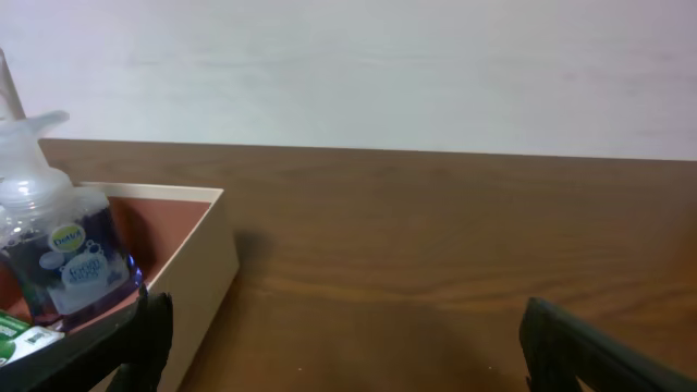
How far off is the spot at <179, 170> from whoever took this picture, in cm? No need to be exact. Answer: 55 centimeters
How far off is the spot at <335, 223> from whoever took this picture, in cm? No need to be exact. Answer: 42 centimeters
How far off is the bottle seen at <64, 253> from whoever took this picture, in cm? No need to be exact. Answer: 26 centimeters
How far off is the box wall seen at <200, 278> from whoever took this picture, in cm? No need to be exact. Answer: 27 centimeters
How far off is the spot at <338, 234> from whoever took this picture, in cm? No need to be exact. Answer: 40 centimeters
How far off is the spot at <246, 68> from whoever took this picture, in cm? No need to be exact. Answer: 56 centimeters
